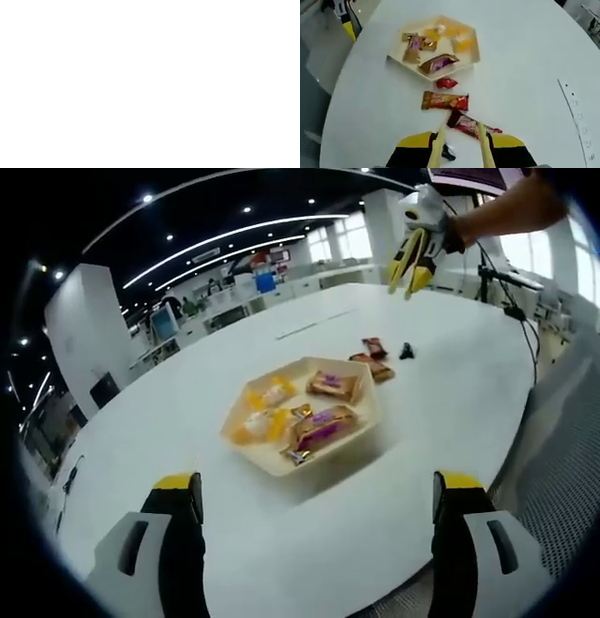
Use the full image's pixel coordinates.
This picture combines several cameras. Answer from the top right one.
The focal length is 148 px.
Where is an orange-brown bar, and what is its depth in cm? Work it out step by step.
Pixel: (444, 101)
Opposite edges: (422, 100), (468, 101)
Size in the image = √((468 - 422)² + (101 - 100)²) = 46 px
Real size ≈ 8.5 cm
Depth = focal length × real size / size in the image = 148 × 8.5 / 46 = 27.3 cm
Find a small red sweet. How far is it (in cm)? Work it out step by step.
Pixel: (446, 82)
Opposite edges: (435, 82), (457, 82)
Size in the image = 457 - 435 = 22 px
Real size ≈ 4.2 cm
Depth = focal length × real size / size in the image = 148 × 4.2 / 22 = 28.3 cm
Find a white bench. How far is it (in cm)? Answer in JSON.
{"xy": [535, 80], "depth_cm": 35.1}
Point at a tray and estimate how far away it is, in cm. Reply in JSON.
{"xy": [472, 53], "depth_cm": 34.6}
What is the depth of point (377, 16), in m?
0.417
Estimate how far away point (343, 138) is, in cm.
18.0
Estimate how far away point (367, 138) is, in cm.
19.6
